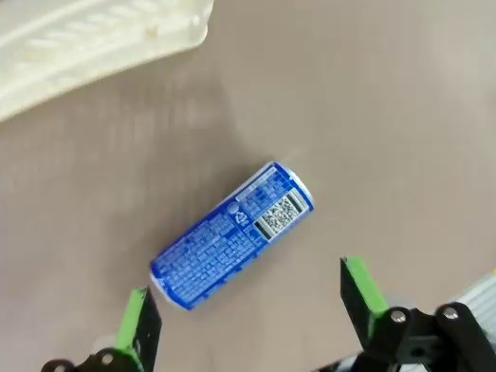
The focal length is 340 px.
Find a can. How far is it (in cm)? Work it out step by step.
Pixel: (232, 233)
Opposite edges: (163, 293), (300, 179)
Apparent size = sqrt((300 - 163)^2 + (293 - 179)^2) = 178 px
Real size ≈ 13.1 cm
Distance from the camera = focal length * real size / apparent size = 340 * 13.1 / 178 = 25.0 cm
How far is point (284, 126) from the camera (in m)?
0.286
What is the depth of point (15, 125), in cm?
23.8
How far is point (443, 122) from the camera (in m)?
0.327
